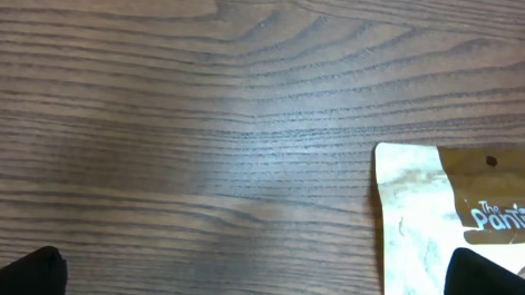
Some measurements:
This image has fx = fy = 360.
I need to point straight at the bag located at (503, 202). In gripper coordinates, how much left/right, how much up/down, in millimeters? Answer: 158 mm right, 61 mm down
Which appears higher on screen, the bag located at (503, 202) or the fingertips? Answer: the bag located at (503, 202)
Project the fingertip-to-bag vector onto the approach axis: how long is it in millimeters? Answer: 114 mm
